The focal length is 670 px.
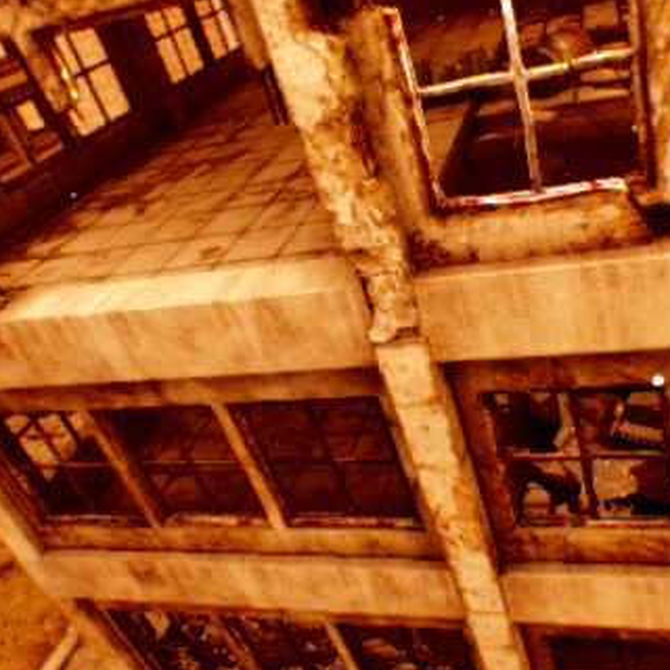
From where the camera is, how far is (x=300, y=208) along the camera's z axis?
611cm

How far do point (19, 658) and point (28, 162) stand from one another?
19.3 meters

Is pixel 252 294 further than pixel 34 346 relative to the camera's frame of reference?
No

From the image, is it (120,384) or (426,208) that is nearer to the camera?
(426,208)

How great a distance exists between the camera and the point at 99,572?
788cm

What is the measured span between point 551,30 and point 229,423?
7572 mm

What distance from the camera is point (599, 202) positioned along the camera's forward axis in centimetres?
370

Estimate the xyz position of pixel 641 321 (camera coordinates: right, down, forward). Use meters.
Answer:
(1.90, -0.09, 3.93)

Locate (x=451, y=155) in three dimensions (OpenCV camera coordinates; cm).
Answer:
(114, -176, 628)

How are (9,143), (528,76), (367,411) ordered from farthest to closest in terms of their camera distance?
1. (9,143)
2. (367,411)
3. (528,76)

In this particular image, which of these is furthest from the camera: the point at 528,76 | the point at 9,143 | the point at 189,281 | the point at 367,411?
the point at 9,143

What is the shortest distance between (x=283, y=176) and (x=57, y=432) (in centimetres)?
1908

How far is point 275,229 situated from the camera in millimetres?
5878

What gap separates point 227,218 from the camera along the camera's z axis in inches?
253

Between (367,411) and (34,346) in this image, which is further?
(367,411)

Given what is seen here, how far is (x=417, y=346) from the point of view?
178 inches

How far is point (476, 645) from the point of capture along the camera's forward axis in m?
6.51

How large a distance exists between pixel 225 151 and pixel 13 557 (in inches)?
540

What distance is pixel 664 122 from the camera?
10.8ft

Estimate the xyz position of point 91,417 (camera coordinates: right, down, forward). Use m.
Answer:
(-2.11, 0.68, 6.45)

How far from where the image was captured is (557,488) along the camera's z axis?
642cm

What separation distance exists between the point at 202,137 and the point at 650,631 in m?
7.91

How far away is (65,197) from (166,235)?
2.57 meters
